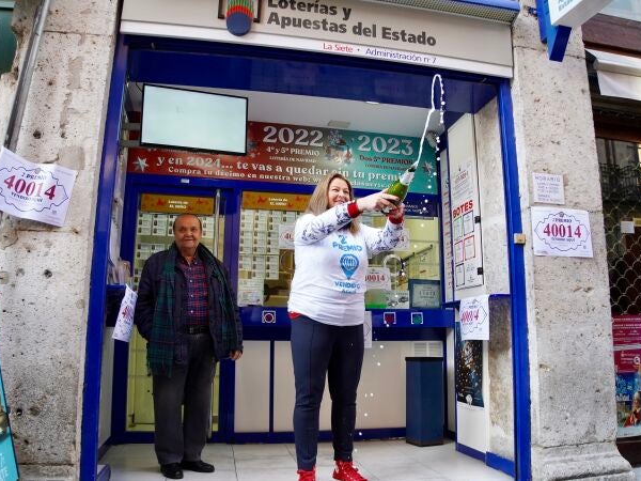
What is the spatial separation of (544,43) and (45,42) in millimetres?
3065

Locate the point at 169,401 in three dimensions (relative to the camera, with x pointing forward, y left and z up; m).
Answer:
(3.26, 0.91, -0.97)

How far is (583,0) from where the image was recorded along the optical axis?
2.97 metres

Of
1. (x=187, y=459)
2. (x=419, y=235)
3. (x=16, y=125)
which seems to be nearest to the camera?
(x=16, y=125)

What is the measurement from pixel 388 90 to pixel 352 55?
0.45 metres

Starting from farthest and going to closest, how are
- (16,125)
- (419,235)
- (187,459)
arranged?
(419,235)
(187,459)
(16,125)

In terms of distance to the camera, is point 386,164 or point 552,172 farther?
point 386,164

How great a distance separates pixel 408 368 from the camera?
437cm

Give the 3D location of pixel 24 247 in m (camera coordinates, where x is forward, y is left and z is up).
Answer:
(2.77, 1.51, -0.04)

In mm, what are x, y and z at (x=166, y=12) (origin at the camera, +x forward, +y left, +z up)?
(3075, 877, 1298)

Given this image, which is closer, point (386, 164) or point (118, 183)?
point (118, 183)

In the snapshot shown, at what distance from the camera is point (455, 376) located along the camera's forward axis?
4155mm

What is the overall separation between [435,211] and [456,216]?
609 mm

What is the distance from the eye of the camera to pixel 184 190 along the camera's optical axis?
14.8 ft

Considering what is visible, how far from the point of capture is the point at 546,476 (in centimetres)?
304

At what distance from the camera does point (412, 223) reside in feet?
15.6

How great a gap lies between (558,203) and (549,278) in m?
0.48

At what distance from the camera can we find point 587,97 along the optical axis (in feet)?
11.7

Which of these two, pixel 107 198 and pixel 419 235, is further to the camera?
pixel 419 235

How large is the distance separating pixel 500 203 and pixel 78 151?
258 cm

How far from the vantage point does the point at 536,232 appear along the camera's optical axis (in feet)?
10.8

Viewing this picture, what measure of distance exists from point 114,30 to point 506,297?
2.83 meters

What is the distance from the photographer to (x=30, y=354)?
269 cm
